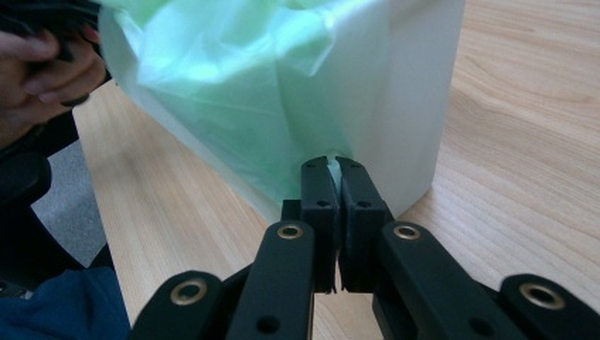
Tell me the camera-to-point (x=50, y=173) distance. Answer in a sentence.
Point (x=50, y=173) has a depth from the camera of 14.7 inches.
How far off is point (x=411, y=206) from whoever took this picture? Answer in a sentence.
In camera coordinates, point (x=411, y=206) has a depth of 8.1 inches.
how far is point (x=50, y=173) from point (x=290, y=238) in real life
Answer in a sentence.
The distance of point (x=290, y=238) from point (x=50, y=173) is about 16.9 inches.
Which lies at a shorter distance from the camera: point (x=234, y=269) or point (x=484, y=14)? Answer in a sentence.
Between point (x=234, y=269) and point (x=484, y=14), the one closer to the camera is point (x=234, y=269).
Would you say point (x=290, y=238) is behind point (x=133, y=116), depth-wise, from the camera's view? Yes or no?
No
